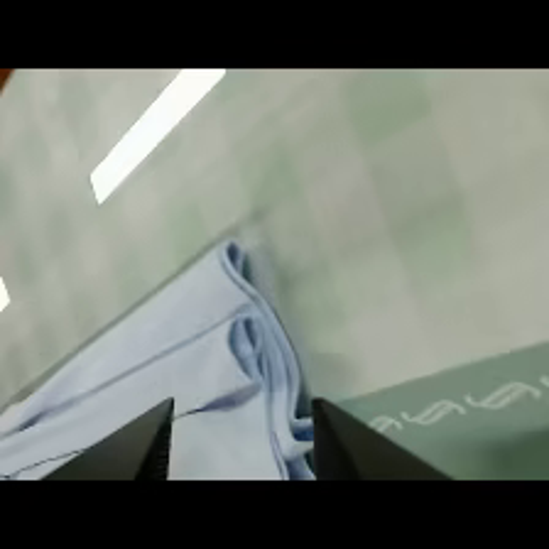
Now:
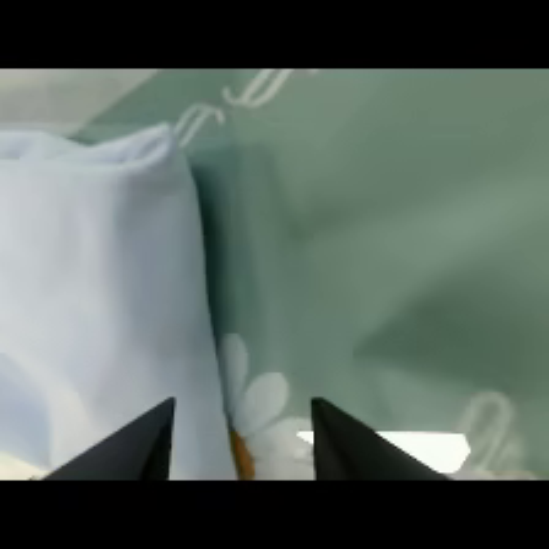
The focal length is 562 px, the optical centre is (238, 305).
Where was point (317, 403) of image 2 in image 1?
on the gripper
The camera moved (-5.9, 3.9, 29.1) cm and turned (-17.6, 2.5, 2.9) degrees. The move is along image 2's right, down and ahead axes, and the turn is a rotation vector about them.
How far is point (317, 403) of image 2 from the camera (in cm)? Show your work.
Same point in image 1: it moves with the camera, so can't triangulate
Depth by eye ≈ 19.0 cm
